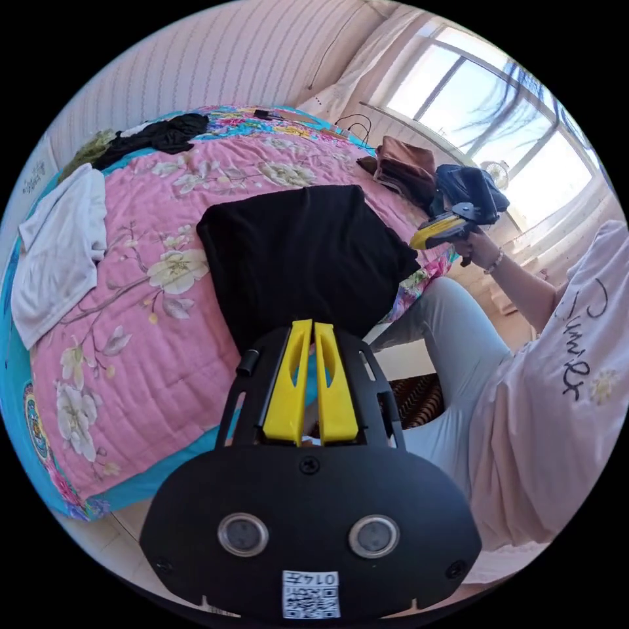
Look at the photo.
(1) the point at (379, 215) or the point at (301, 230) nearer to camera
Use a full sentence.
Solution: In the depth comparison of the point at (379, 215) and the point at (301, 230), the closer one is the point at (301, 230).
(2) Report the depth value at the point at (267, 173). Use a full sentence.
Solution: The camera's distance to the point at (267, 173) comes out to 16.7 in.
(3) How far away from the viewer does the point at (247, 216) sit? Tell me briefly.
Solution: The camera depth at the point at (247, 216) is 11.2 in.
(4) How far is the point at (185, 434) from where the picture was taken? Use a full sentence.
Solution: The z-distance from the camera to the point at (185, 434) is 7.1 in.
